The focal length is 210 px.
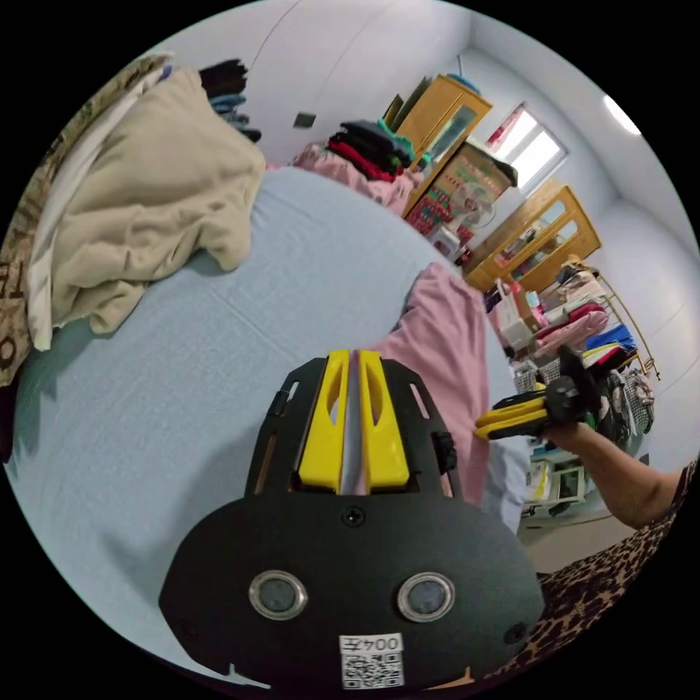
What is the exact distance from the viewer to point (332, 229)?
1.305 ft

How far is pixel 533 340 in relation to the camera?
1.621m

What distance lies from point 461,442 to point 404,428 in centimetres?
28.6

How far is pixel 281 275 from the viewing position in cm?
29.1

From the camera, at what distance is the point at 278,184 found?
405mm

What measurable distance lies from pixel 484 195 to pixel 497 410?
2224mm

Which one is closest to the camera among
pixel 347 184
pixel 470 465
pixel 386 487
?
pixel 386 487

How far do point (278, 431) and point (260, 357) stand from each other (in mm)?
177

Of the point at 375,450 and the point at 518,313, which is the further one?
the point at 518,313

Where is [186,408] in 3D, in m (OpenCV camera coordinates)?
(-0.174, 0.055, 0.171)

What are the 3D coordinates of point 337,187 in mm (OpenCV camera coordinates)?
(-43, -527, 517)

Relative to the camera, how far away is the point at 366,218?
48.5 centimetres

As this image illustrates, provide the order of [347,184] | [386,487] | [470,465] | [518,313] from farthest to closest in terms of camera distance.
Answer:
1. [518,313]
2. [347,184]
3. [470,465]
4. [386,487]

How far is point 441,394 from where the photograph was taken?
304 millimetres

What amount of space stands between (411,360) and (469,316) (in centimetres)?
23.6

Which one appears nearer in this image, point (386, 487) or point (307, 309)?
point (386, 487)

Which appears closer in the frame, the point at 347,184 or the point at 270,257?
the point at 270,257

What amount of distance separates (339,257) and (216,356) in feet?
0.914

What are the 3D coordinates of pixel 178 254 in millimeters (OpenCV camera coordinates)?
(-245, -144, 207)

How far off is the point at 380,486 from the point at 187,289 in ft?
1.019

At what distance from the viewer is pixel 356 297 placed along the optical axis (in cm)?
33.9

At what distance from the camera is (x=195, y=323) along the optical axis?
0.686ft

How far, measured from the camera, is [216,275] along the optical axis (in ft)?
0.802
